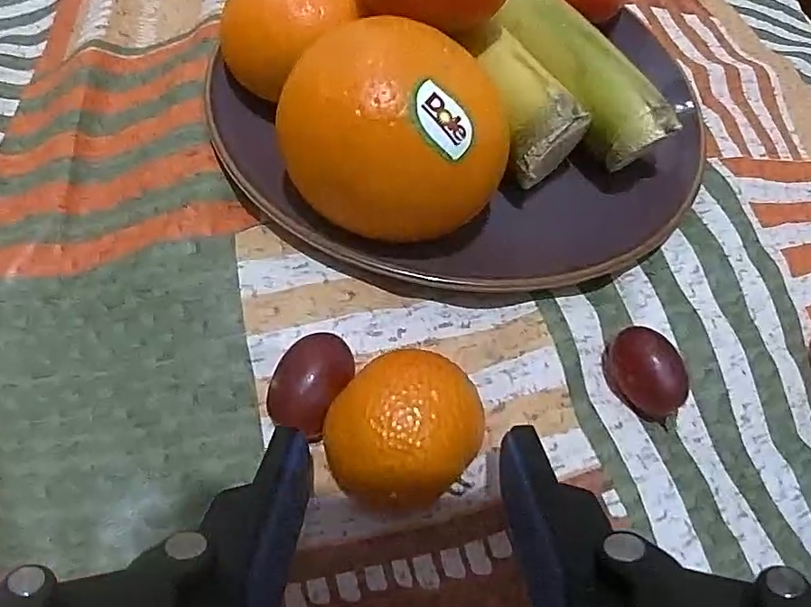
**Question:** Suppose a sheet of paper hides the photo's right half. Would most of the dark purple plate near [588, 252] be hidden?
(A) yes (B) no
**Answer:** (A) yes

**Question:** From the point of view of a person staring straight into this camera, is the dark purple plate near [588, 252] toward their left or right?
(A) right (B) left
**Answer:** (B) left

